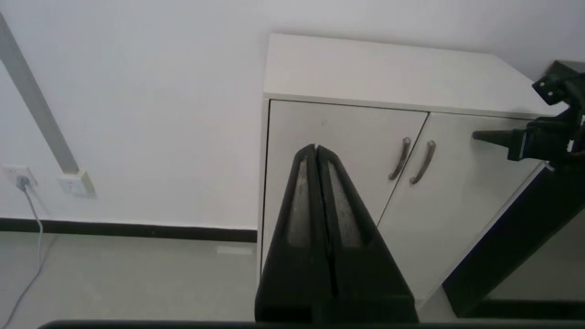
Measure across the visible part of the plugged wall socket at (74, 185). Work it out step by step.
Real span ~ 7.5 cm
Edges: (62, 188), (90, 182)
Span in pixels = sqrt((90 - 62)**2 + (188 - 182)**2) = 29 px
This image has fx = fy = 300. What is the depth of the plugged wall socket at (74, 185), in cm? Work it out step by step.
Depth = focal length * real span / span in pixels = 300 * 7.5 / 29 = 77.6 cm
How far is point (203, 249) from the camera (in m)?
0.931
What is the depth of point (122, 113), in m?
0.663
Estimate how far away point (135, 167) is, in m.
0.765
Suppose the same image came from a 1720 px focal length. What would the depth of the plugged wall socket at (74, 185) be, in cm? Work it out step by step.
Depth = focal length * real span / span in pixels = 1720 * 7.5 / 29 = 444.8 cm
